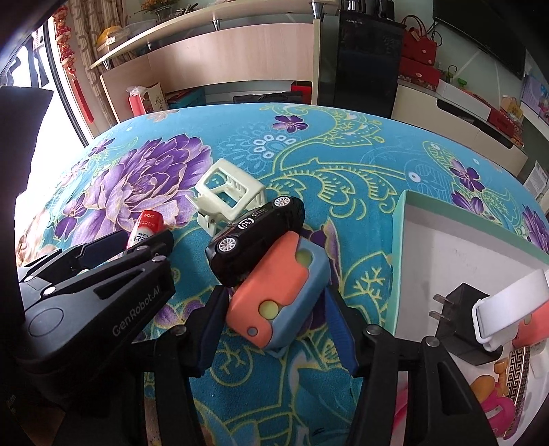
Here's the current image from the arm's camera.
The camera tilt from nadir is 36 deg.
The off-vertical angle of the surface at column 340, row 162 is 90 deg.
